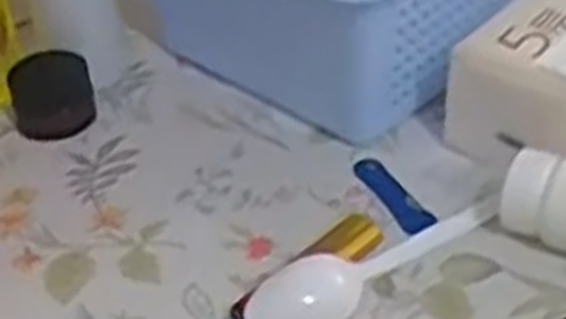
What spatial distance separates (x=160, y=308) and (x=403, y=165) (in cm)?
15.1

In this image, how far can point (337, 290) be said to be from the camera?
49.9 centimetres

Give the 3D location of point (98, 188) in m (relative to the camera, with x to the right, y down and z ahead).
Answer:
(-0.094, 0.015, 0.579)

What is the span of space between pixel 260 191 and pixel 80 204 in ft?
0.30

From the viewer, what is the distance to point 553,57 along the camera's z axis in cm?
53.1

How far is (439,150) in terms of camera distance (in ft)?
1.95

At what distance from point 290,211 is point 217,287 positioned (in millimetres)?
65

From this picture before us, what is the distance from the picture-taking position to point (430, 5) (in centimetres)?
57.2

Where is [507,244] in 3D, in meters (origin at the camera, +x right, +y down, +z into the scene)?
(0.102, 0.038, 0.524)

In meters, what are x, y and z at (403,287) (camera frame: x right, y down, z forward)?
(0.053, 0.056, 0.507)

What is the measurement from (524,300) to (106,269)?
0.619ft

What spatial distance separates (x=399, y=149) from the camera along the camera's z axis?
0.59 metres

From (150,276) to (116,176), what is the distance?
0.271 ft

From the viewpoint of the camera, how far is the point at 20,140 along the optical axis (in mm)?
619

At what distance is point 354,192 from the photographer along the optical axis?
56.5 centimetres

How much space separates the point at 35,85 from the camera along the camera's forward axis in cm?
62.5

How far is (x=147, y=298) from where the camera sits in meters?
0.51

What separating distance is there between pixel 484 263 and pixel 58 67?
25.9 cm
